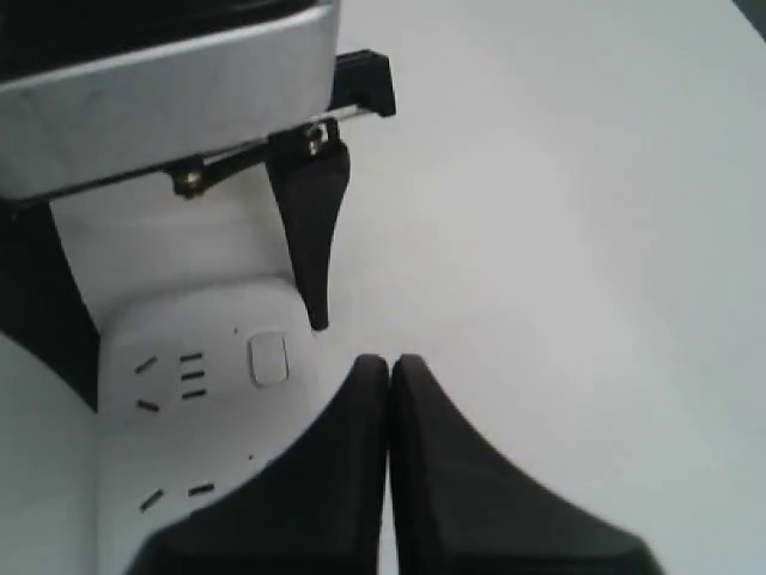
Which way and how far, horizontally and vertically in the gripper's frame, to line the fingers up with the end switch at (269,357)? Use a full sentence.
Aligning the claw with the end switch at (269,357) in the gripper's own frame takes 40mm to the left and 30mm down.
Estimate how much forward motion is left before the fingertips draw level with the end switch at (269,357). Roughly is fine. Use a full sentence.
The forward offset of the end switch at (269,357) from the gripper's fingertips along the approach axis is 81mm.
